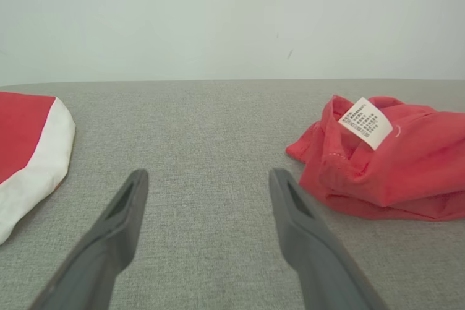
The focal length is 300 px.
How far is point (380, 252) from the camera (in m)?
0.214
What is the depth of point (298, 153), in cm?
28.0
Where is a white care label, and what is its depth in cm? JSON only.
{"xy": [362, 120], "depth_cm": 21.9}
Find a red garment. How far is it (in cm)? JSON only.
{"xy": [461, 164], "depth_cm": 20.1}
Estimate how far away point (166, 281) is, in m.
0.194
